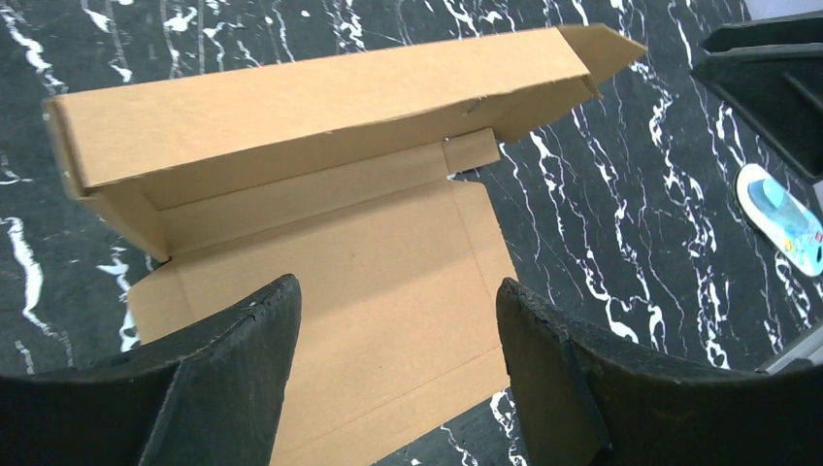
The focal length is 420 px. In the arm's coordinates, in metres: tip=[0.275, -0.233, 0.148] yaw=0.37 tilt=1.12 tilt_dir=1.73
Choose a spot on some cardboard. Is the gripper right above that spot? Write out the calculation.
Cardboard: at (267, 170)
Where the gripper would land: (320, 302)
Error right in the image ≈ -0.040 m
Error up in the image ≈ 0.070 m
Image right, in the arm's axes = (cos(yaw), sin(yaw)) = (cos(0.37), sin(0.37)) = (0.932, 0.362)
Image up, in the arm's axes = (-sin(yaw), cos(yaw)) = (-0.362, 0.932)
Move = error right · image right + error up · image up = -0.040 · (0.932, 0.362) + 0.070 · (-0.362, 0.932) = (-0.063, 0.051) m
Target = tip + move = (0.275, -0.233) + (-0.063, 0.051) = (0.212, -0.182) m
Length of the move = √((-0.063)² + 0.051²) = 0.081 m
Lined up (within 0.02 m)? 0.081 ≥ 0.02, so no
